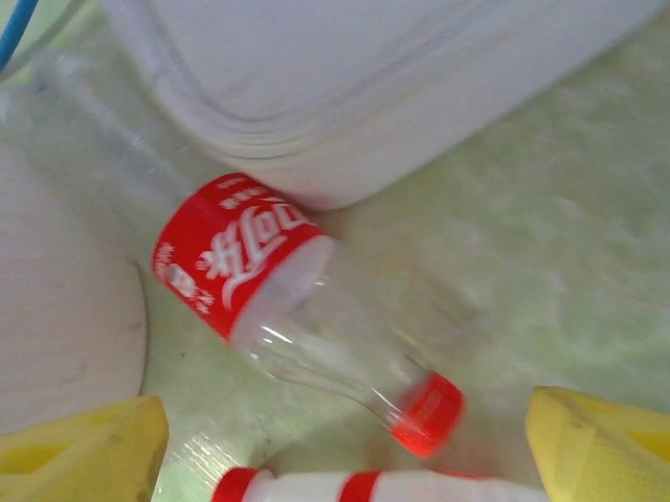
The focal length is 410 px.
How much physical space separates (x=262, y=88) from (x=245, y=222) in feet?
0.176

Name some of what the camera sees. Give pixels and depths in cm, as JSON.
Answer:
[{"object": "bottle", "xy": [284, 303], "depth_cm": 15.2}, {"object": "flat white lid", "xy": [366, 85], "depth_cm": 11.2}]

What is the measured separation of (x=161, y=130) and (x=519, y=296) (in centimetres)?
20.9

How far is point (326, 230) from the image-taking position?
20.5cm

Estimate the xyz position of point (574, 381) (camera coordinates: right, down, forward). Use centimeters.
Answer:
(10.3, 5.6, 17.6)

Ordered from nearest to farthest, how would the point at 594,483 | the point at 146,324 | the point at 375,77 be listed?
the point at 594,483 < the point at 375,77 < the point at 146,324

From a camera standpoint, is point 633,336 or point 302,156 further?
point 633,336

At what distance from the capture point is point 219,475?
209 millimetres

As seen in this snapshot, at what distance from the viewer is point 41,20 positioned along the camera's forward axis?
0.839 feet

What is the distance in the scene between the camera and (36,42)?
0.256 m

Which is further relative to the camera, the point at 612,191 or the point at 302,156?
the point at 612,191

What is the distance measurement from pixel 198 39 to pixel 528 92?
13.5 centimetres

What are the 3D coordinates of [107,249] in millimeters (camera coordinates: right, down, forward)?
(-124, -1, 217)

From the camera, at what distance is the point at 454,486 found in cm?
14.1

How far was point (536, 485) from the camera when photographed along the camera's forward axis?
0.577 ft

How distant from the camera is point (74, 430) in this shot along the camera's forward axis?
7.4 centimetres

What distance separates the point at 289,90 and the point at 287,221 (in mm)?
57

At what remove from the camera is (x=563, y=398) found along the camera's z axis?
8.1cm
